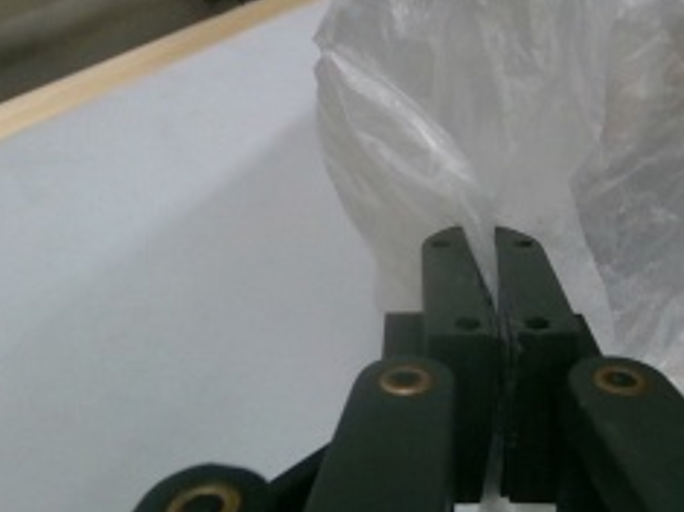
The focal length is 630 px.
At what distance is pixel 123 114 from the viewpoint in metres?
0.404

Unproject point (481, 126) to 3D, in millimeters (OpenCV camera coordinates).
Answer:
(32, -29, 140)

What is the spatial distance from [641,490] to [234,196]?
0.312 meters

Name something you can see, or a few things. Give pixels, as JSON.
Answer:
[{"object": "film", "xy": [676, 135]}]

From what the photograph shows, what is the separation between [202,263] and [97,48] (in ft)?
5.477

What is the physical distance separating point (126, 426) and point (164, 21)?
5.936ft

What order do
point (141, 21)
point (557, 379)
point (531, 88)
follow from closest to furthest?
point (557, 379) → point (531, 88) → point (141, 21)

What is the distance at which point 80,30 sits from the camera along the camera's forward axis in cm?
184.5

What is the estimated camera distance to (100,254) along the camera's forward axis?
12.64 inches

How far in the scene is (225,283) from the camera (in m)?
0.305

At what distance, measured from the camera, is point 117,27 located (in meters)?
1.860

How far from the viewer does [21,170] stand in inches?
14.47

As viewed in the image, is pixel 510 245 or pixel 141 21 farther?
pixel 141 21

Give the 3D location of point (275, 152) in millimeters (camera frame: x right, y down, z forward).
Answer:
(-38, -61, 376)

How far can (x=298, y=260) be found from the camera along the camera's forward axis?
12.39 inches

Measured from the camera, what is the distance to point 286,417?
25.6cm

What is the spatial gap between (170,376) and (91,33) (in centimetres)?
181.5

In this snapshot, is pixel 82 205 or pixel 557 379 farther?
pixel 82 205
